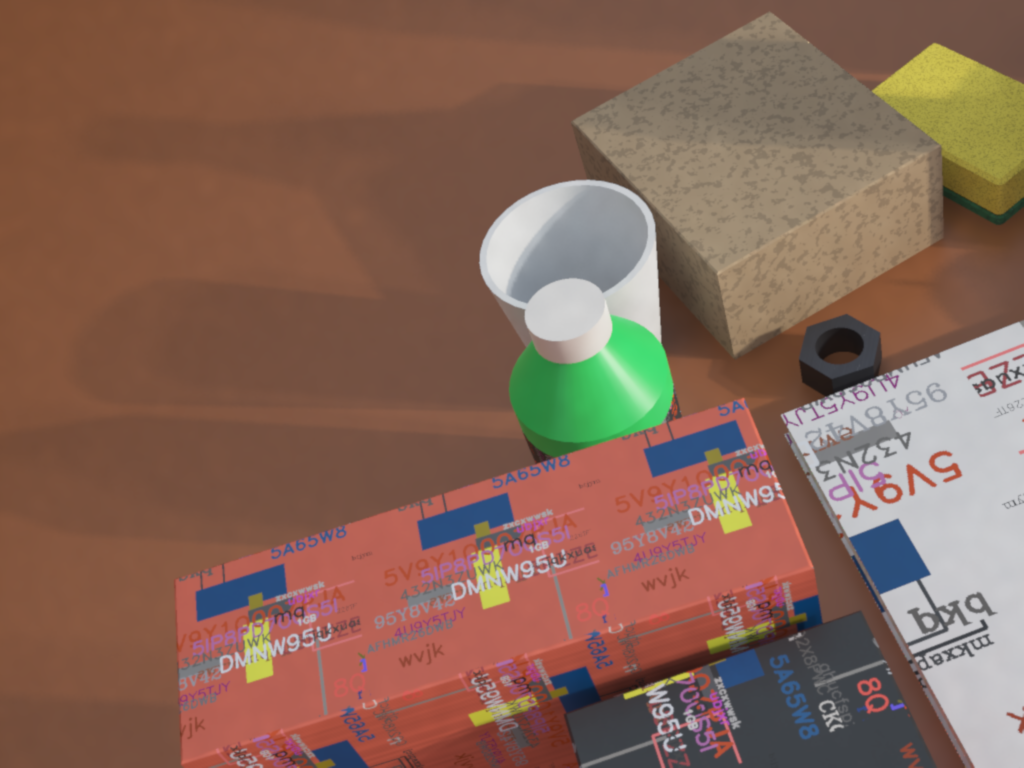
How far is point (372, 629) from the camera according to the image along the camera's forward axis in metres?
0.346

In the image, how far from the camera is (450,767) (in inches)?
14.36

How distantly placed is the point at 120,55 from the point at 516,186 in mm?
338

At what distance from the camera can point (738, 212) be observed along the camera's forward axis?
0.615 m

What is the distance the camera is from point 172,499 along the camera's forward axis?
26.57 inches

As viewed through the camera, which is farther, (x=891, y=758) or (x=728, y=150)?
(x=728, y=150)

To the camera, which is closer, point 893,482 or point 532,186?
point 893,482

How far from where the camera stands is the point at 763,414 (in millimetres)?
618

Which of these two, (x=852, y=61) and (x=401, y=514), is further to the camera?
(x=852, y=61)

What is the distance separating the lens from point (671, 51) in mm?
790

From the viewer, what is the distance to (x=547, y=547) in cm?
34.8

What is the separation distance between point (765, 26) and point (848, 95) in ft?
0.229

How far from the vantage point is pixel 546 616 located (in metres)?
0.336

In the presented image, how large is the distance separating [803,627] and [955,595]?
20.4 cm

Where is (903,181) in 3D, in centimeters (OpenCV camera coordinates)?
(17.2, -8.9, 61.4)

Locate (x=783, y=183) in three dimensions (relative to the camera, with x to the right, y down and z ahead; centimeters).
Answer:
(12.0, -8.9, 62.0)

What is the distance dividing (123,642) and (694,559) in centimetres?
37.3
